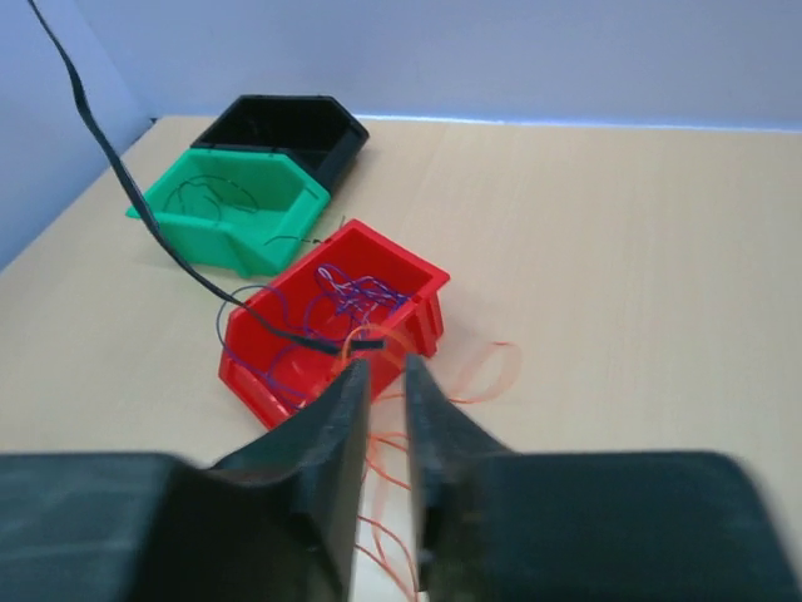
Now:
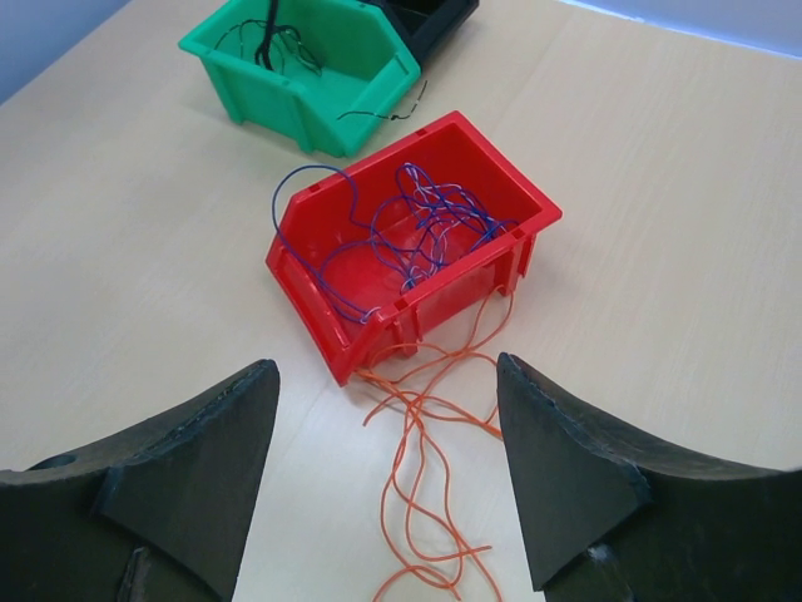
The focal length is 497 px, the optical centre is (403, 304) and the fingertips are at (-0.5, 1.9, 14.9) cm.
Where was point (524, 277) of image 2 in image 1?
[441, 338]
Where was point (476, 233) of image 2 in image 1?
[390, 309]
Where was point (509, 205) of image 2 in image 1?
[411, 281]
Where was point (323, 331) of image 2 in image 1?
[278, 424]
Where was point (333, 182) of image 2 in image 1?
[262, 295]
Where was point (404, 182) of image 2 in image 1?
[323, 284]
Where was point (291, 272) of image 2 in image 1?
[241, 380]
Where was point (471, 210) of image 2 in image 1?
[384, 293]
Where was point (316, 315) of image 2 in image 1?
[269, 412]
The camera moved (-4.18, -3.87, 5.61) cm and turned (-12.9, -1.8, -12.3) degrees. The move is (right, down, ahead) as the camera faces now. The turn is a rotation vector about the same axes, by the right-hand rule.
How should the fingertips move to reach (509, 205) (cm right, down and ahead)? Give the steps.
Same point in image 1: (411, 281)
Lens distortion: small
Corrected for the turn = (411, 281) rotated by (12.9, 1.8, 12.3) degrees = (444, 171)
Disparity in x = 444 − 509 = -65 px
Pixels from centre = 444 − 403 = 41 px
Depth = (focal length × move right − pixels from centre × move ahead) / disparity = (497 × (-4.18) − 41 × 5.61) / (-65) = (-2077.46 − 230.01) / (-65) = -2307.47 / (-65) = 35.5 cm
Right of the camera = (x − centre x) × depth / focal length = (509 − 403) × 35.5 / 497 = 7.6 cm
Down from the camera = (y − centre y) × depth / focal length = (205 − 304) × 35.5 / 497 = -7.1 cm
Offset = (right, down, depth) − fingertips = (7.6, -7.1, 35.5) − (-0.5, 1.9, 14.9) = (8.1, -9.0, 20.6) cm
Between the fingers? no
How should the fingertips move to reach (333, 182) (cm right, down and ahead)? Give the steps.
Same point in image 1: (262, 295)
Lens distortion: small
Corrected for the turn = (262, 295) rotated by (12.9, 1.8, 12.3) degrees = (291, 153)
Disparity in x = 291 − 333 = -42 px
Pixels from centre = 291 − 403 = -112 px
Depth = (focal length × move right − pixels from centre × move ahead) / disparity = (497 × (-4.18) − (-112) × 5.61) / (-42) = (-2077.46 − (-628.32)) / (-42) = -1449.14 / (-42) = 34.5 cm
Right of the camera = (x − centre x) × depth / focal length = (333 − 403) × 34.5 / 497 = -4.9 cm
Down from the camera = (y − centre y) × depth / focal length = (182 − 304) × 34.5 / 497 = -8.5 cm
Offset = (right, down, depth) − fingertips = (-4.9, -8.5, 34.5) − (-0.5, 1.9, 14.9) = (-4.4, -10.4, 19.6) cm
Between the fingers? no
